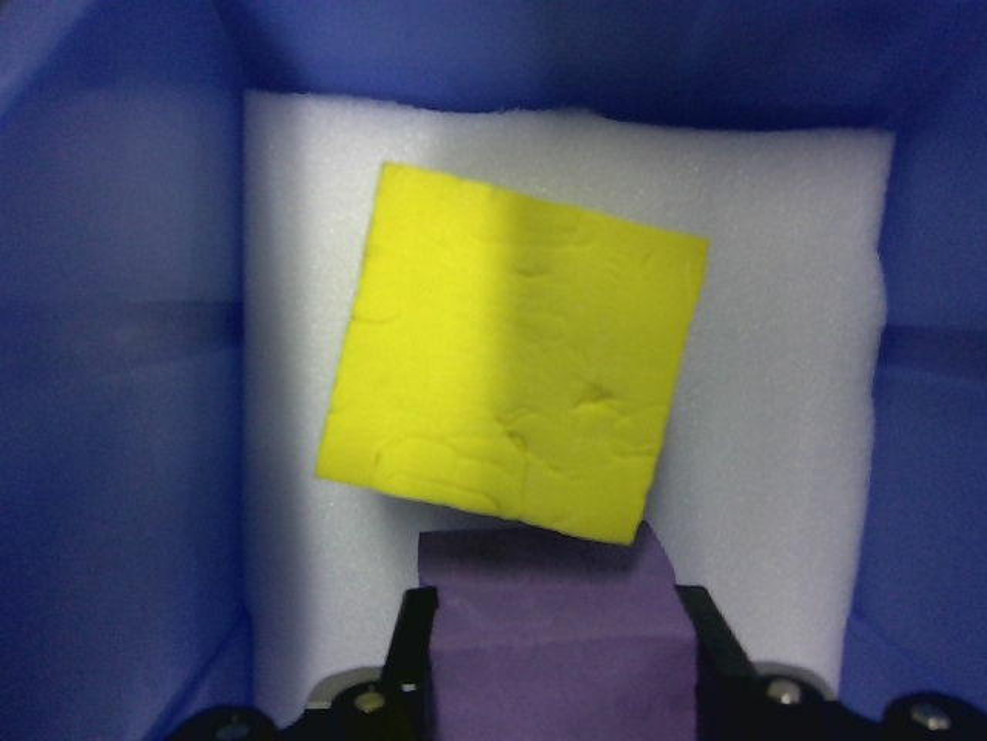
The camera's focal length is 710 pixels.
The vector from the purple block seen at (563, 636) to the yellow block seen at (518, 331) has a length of 5.6 centimeters.
